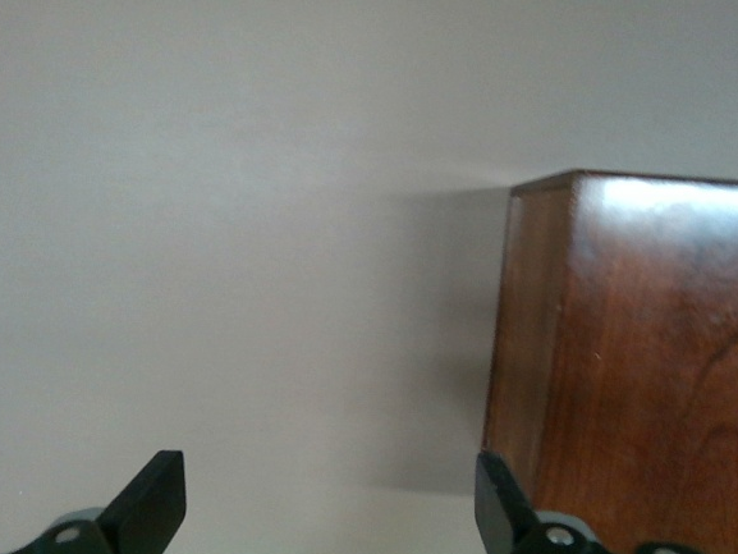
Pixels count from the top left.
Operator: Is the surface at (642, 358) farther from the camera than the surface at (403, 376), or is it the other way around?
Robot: the surface at (403, 376)
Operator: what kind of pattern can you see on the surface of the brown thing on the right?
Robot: it has a wood grain pattern with darker streaks.
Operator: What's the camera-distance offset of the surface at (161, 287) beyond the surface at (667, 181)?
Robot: 9.3in
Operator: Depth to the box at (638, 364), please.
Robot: 16.3in
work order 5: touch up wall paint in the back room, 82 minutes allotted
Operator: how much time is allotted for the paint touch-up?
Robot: the touch-up is allotted 82 minutes.
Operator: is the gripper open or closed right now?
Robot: it's open, with its two fingers spread well apart.
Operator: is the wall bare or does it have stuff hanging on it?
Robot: bare, nothing hanging
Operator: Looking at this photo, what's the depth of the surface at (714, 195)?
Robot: 15.7in
